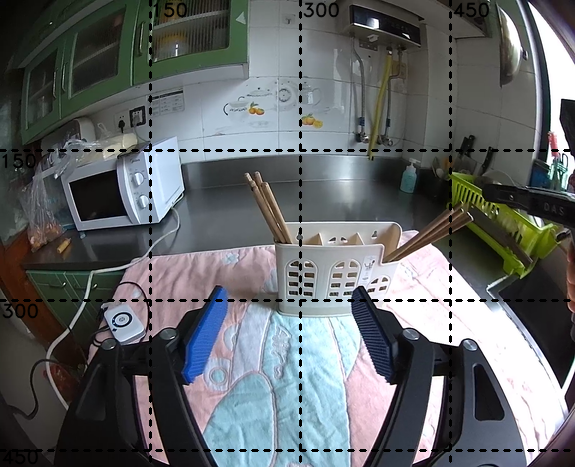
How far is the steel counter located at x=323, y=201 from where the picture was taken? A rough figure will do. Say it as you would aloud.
Eighty-one centimetres.

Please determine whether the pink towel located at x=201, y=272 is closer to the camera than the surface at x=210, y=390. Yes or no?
No.

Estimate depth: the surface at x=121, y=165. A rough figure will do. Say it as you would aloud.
Fifty centimetres.

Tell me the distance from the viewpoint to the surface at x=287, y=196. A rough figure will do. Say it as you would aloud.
Eighty-four centimetres.

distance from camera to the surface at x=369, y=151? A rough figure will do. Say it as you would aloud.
Ninety-nine centimetres.

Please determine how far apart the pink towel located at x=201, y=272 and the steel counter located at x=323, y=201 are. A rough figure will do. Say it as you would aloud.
Fifty-two centimetres.

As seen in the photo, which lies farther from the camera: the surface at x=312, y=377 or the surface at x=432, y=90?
The surface at x=432, y=90.

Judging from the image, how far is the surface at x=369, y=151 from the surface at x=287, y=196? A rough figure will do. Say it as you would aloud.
Fifty centimetres.

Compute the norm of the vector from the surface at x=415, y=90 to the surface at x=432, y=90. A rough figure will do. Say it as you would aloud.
Nine centimetres.

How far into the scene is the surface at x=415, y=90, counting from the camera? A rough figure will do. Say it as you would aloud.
Seventy-eight centimetres.

